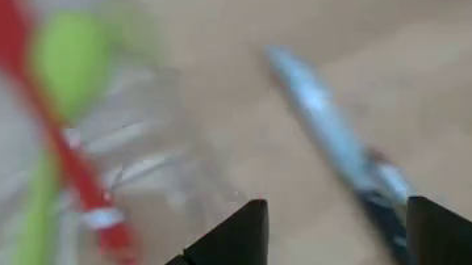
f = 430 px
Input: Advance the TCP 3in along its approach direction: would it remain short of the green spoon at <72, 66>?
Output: yes
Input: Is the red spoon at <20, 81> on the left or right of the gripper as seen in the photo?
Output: left
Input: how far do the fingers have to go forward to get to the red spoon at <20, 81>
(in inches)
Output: approximately 5.8in
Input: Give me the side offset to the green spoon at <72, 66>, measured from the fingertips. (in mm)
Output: 145mm left
